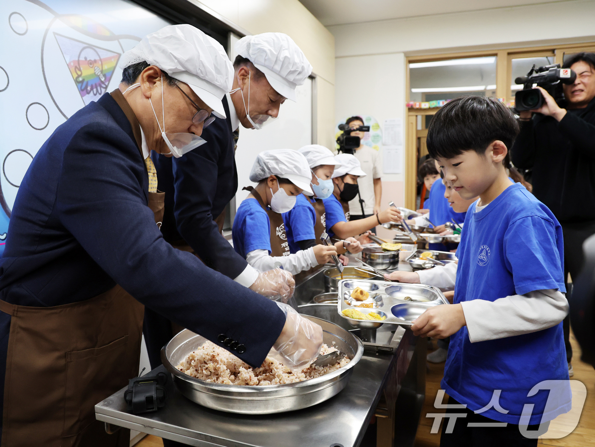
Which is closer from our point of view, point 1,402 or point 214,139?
point 1,402

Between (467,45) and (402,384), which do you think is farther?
(467,45)

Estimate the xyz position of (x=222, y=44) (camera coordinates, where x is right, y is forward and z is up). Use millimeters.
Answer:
(-544, 2982, 1309)

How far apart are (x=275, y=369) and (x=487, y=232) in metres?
0.65

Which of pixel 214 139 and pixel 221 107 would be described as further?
pixel 214 139

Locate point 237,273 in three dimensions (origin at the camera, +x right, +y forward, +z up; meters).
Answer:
(-0.19, 1.31, -0.16)

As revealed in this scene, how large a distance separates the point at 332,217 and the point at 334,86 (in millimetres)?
3264

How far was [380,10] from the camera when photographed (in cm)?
496

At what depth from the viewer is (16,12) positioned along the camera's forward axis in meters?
1.54

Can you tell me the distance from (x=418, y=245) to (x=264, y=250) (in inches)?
76.7

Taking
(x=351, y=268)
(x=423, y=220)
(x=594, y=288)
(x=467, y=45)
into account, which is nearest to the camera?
(x=594, y=288)

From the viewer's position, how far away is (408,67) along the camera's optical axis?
18.0 feet

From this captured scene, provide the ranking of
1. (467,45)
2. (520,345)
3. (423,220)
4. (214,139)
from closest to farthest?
(520,345)
(214,139)
(423,220)
(467,45)

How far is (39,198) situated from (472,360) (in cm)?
109

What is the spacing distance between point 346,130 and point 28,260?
417cm

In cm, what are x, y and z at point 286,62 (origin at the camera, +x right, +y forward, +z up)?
(-4, 145, 57)

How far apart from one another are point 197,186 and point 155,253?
2.07ft

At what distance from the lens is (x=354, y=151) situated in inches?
193

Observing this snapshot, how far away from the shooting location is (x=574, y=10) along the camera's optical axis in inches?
183

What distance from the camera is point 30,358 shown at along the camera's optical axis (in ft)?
2.75

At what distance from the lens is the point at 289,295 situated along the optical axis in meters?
1.30

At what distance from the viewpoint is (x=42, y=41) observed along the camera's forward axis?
1.66 metres

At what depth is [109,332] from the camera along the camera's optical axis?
0.93 meters
